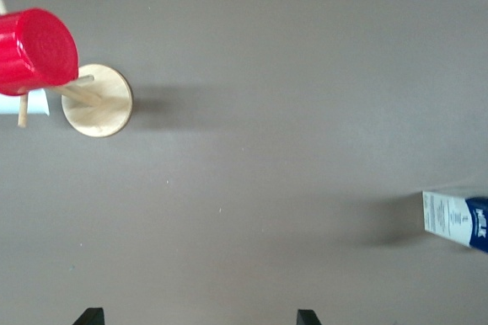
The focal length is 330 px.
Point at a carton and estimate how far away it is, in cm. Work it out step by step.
Position in the image: (459, 221)
Endpoints: (453, 241), (457, 196)
Size in pixels = √((457 − 453)² + (241 − 196)²) = 45 px
Real size ≈ 7.1 cm
Distance from the camera = focal length × real size ÷ size in pixels = 330 × 7.1 ÷ 45 = 52.1 cm
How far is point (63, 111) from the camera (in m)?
0.58
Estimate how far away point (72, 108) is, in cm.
57.1
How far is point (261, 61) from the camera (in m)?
0.55
